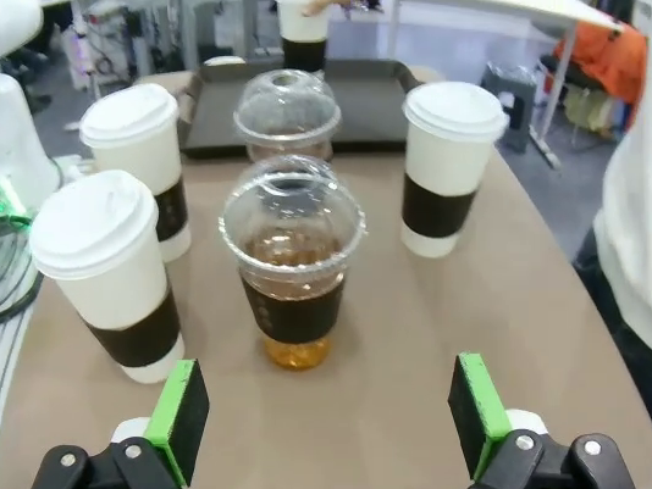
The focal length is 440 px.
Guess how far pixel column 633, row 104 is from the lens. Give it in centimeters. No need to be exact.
Around 224 centimeters.

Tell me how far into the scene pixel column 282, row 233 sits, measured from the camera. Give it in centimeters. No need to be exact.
Around 25 centimeters.

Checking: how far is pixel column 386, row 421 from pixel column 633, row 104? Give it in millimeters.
Around 2891 millimeters.

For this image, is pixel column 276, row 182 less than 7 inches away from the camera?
No.

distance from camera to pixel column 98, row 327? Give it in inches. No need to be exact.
Around 11 inches.

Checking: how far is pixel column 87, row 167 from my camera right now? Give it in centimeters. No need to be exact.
Around 81 centimeters.

